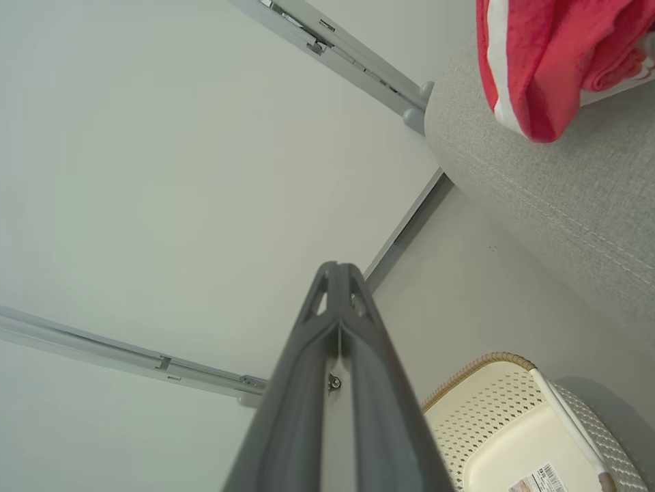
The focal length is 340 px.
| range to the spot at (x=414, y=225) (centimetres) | 97.7 |
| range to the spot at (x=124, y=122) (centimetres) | 71.4 |
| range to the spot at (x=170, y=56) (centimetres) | 66.7 |
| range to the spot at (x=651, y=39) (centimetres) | 15.5 |
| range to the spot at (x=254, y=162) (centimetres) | 79.1 |
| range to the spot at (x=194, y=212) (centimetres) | 83.0 |
